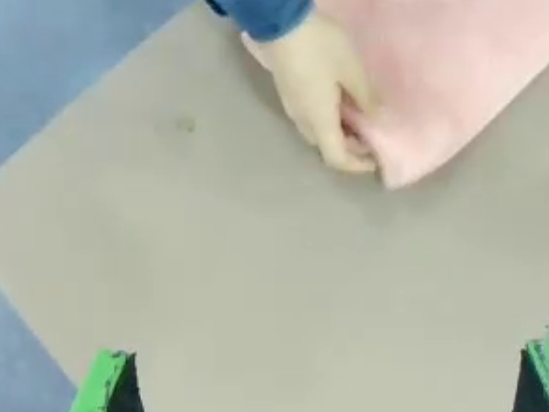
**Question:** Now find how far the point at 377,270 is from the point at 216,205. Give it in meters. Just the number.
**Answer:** 0.172

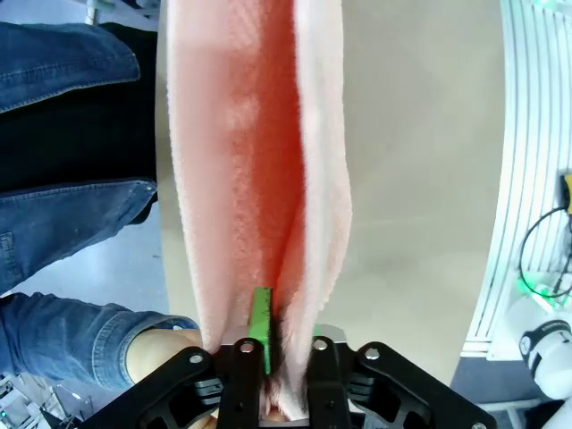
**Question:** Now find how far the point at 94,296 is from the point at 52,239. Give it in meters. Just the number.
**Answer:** 1.915

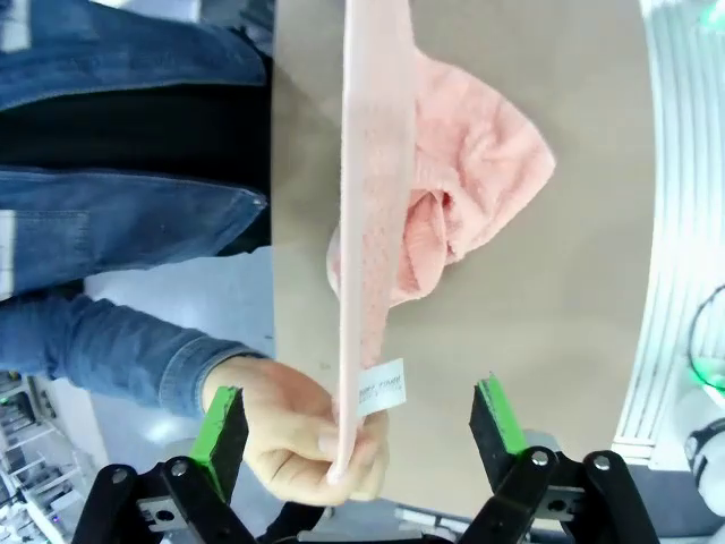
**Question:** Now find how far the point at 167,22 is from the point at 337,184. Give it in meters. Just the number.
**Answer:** 0.364

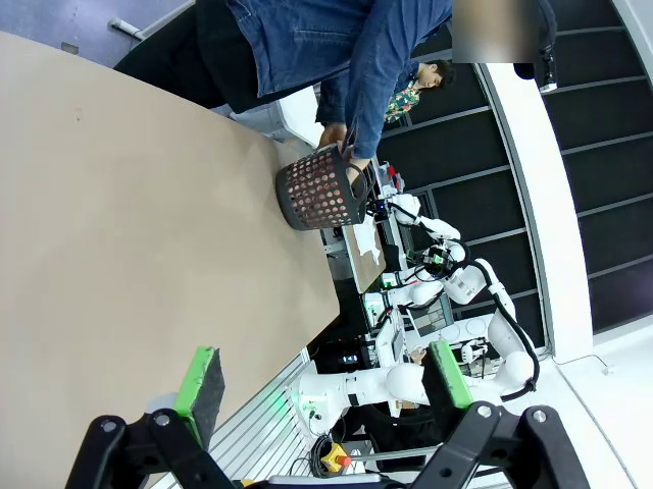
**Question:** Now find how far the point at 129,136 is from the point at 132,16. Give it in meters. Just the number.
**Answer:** 1.966

